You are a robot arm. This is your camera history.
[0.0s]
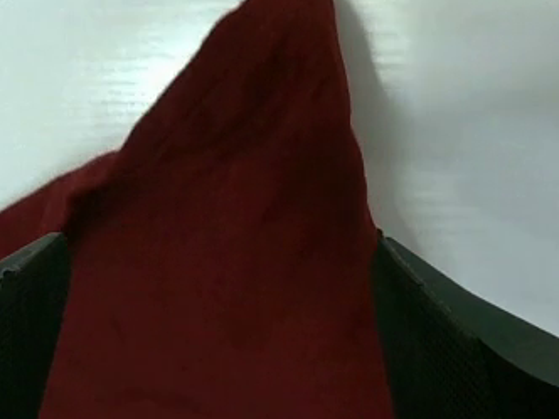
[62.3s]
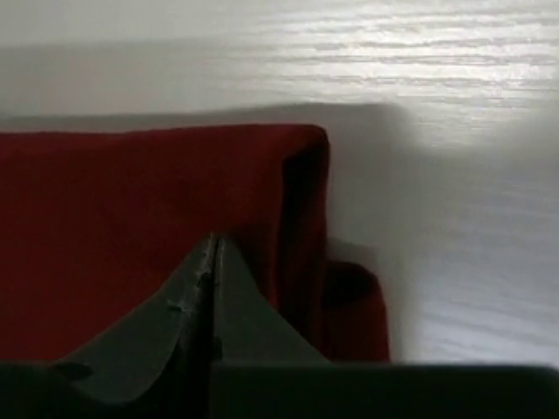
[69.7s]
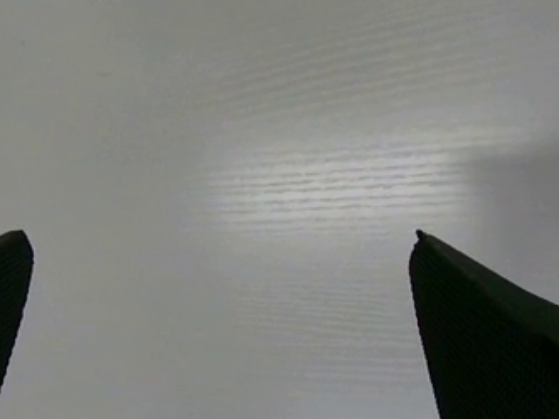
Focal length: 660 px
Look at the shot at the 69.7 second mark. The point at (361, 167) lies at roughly 12.9 inches from the camera.
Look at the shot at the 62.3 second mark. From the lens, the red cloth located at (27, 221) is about 8.9 inches away.
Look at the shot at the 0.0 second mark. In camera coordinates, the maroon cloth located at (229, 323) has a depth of 9.0 inches.
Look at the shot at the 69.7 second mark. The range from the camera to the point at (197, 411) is 15.4 inches.
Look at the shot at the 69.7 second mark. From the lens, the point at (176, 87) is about 14.8 inches away.
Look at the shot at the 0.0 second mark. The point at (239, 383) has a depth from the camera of 9.2 inches.
